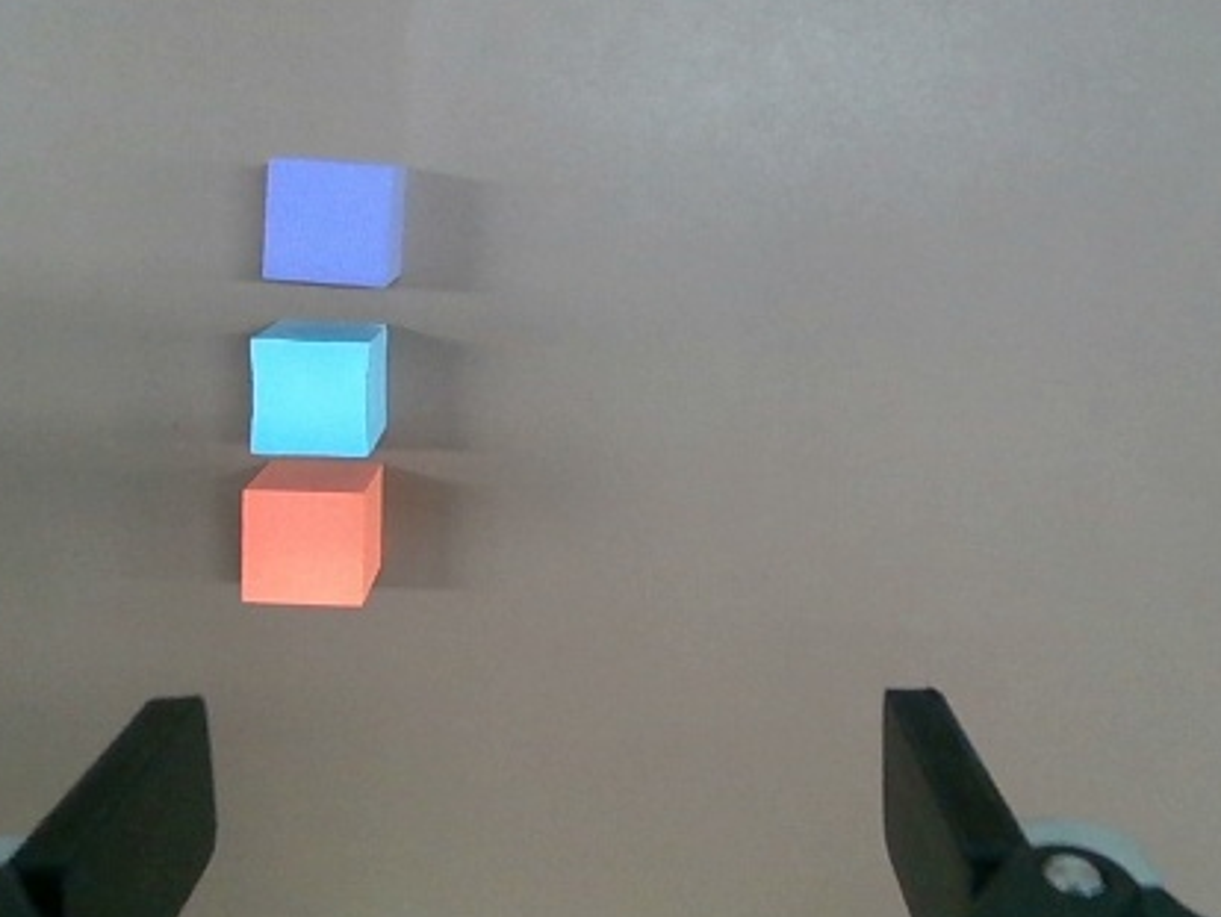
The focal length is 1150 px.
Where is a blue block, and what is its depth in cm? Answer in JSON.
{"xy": [317, 378], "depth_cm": 57.0}
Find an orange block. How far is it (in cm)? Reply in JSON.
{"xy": [311, 511], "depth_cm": 57.9}
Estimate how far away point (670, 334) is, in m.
0.634
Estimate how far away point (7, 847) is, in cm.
65.5
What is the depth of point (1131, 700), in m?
0.674
